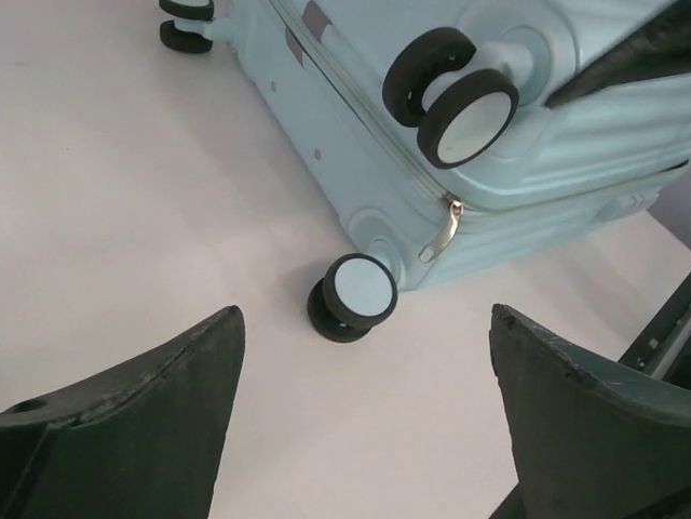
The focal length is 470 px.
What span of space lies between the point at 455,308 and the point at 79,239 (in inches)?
11.90

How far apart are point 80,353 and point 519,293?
37.4 cm

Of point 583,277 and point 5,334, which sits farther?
point 583,277

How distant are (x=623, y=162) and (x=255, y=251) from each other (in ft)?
1.01

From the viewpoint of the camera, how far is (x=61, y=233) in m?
0.34

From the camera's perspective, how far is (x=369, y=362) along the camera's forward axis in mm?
351

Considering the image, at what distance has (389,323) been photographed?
1.245 ft

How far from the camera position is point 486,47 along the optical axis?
227 mm

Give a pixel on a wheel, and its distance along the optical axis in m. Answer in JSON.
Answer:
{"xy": [352, 298], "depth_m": 0.321}

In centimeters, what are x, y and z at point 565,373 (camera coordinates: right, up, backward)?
(4.4, -2.3, -9.0)

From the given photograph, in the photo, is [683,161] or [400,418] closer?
[400,418]

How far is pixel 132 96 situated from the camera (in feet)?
1.45

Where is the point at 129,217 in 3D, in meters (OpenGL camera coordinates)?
(-0.164, 0.032, -0.361)

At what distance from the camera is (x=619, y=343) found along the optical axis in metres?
0.46

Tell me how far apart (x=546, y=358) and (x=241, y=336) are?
93mm

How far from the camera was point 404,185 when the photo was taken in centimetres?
32.3

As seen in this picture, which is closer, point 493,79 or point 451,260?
point 493,79

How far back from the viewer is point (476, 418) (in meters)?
0.35
